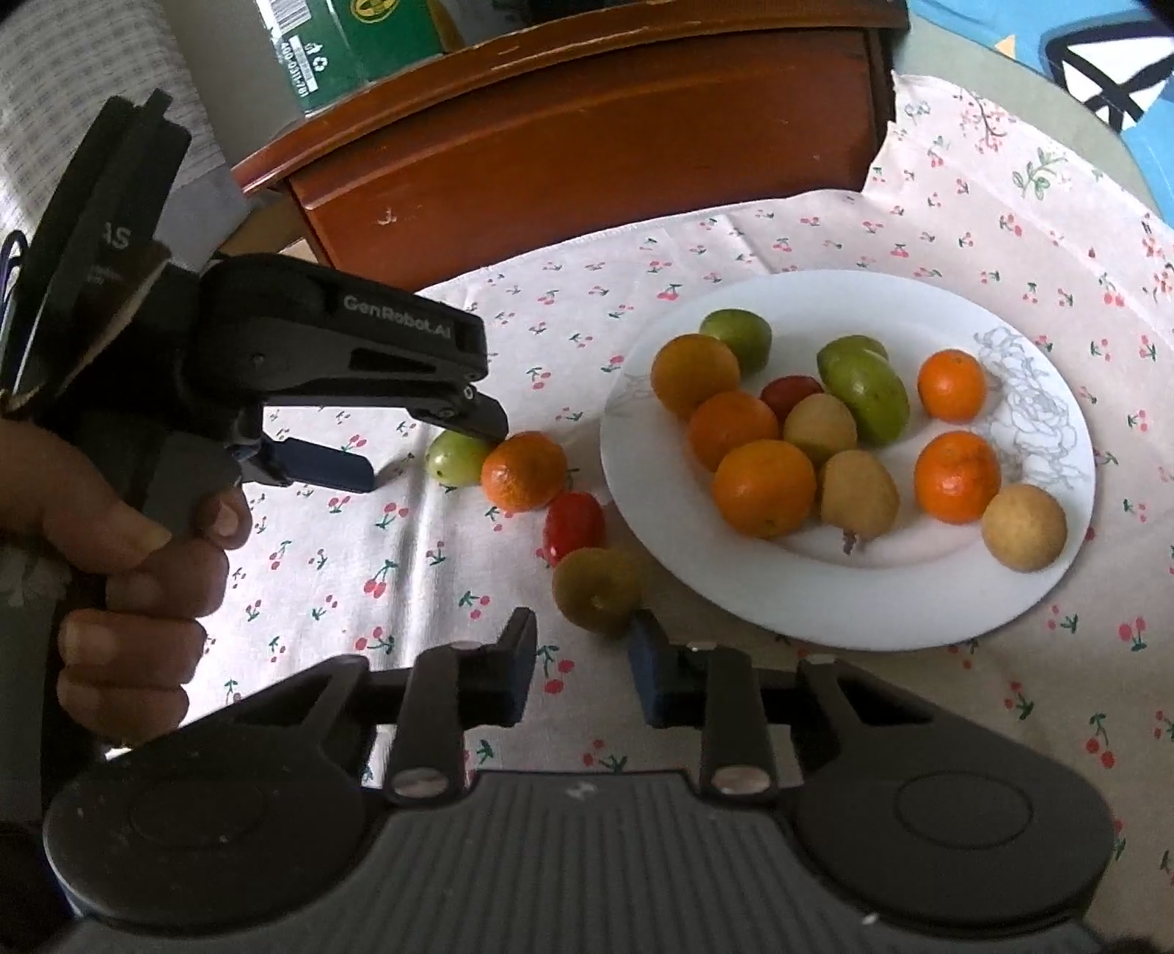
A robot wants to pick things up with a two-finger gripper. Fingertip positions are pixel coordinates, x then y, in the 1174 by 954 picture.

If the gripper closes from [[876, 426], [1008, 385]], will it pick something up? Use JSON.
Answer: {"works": false, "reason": "blocked"}

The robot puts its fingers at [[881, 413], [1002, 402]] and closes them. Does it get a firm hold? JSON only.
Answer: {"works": false, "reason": "blocked"}

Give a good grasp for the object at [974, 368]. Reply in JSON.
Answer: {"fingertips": [[903, 358], [993, 465]]}

